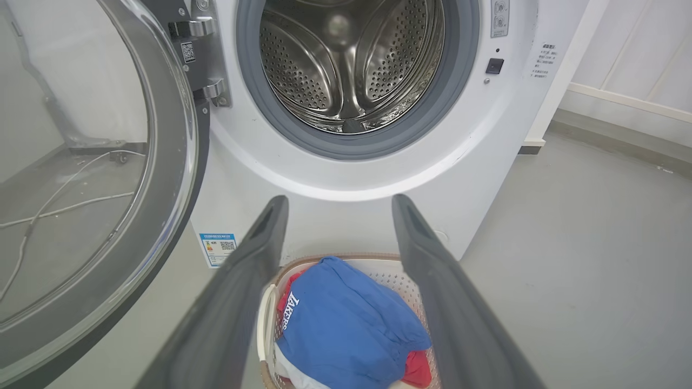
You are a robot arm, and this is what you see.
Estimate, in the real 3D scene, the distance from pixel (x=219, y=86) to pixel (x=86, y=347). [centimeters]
32.4 cm
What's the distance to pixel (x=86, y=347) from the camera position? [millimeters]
198 mm
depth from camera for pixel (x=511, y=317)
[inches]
23.0 in
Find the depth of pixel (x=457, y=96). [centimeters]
41.8 cm
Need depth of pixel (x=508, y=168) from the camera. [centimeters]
49.1 cm
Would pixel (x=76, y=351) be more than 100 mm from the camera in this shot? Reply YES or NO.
YES
